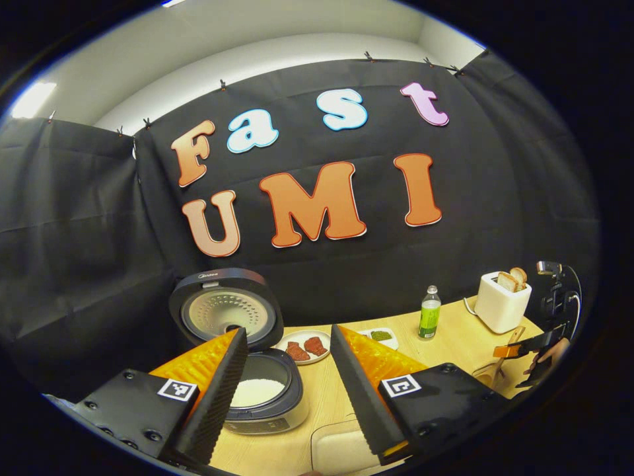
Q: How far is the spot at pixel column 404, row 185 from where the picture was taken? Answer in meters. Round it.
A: Roughly 0.71 m.
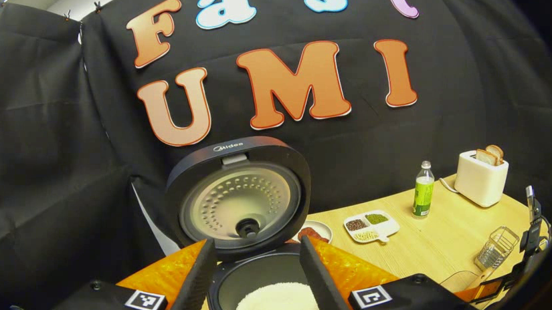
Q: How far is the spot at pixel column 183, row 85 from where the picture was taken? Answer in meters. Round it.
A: Roughly 0.73 m.
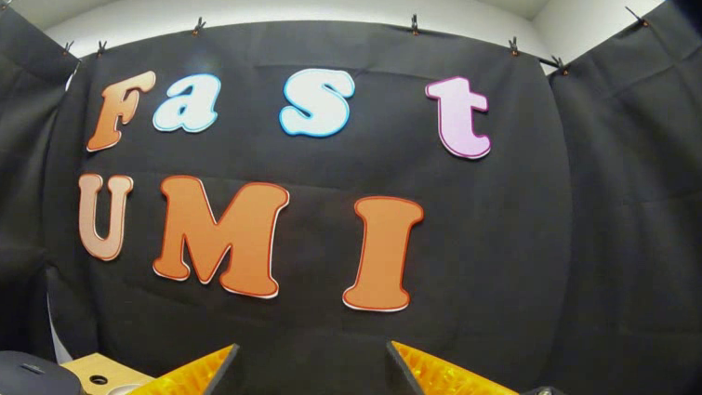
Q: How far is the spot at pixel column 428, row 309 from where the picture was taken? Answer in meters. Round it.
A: Roughly 0.66 m.
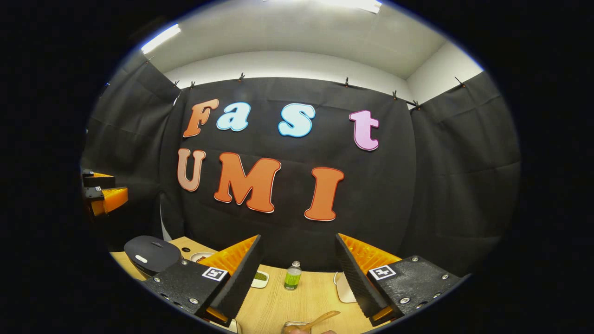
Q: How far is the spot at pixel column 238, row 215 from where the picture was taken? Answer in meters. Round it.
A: Roughly 0.73 m.
